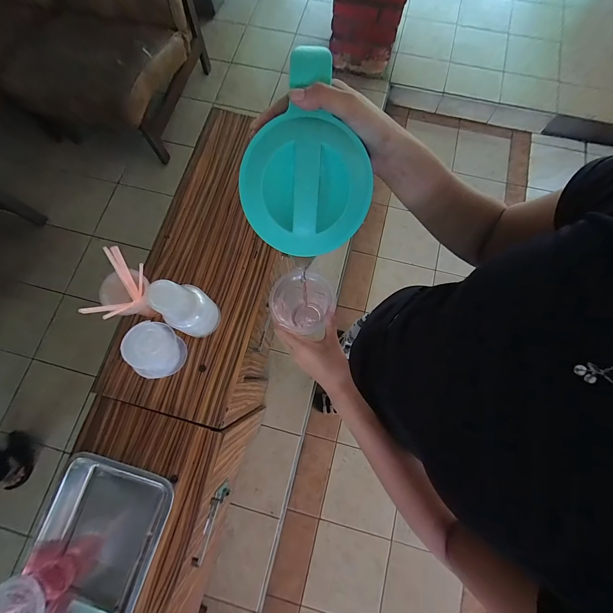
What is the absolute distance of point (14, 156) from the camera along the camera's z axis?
5.191 ft

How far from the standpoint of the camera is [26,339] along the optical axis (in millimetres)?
1261

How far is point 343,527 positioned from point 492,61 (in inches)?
96.03

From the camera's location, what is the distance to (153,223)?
1346 millimetres

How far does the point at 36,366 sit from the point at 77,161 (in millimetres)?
1018

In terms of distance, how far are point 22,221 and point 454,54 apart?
2337 mm

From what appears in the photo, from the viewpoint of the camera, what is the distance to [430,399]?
0.302m

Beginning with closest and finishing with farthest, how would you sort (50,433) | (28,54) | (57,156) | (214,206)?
(214,206) < (28,54) < (50,433) < (57,156)

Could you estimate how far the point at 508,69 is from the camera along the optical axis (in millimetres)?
1599

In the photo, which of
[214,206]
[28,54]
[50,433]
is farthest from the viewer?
[50,433]

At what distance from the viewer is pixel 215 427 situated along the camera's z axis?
61.0 centimetres

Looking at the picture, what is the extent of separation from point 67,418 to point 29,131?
4.848 feet

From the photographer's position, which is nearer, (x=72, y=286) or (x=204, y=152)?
(x=204, y=152)

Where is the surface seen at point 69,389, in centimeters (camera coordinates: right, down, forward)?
(-109.0, 37.9, 132.8)

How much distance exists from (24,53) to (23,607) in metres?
1.531

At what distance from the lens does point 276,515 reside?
106.9 centimetres

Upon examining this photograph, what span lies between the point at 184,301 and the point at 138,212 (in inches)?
41.94

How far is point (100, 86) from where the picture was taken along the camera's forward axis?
1.121 meters

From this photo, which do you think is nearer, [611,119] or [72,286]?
[72,286]

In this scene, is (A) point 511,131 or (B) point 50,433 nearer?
(B) point 50,433

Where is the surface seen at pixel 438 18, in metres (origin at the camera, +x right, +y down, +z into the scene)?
(0.789, -1.724, 1.730)

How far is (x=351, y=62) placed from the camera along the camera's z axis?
1.493 metres

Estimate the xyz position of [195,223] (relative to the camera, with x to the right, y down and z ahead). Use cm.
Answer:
(-28.4, -21.1, 73.8)
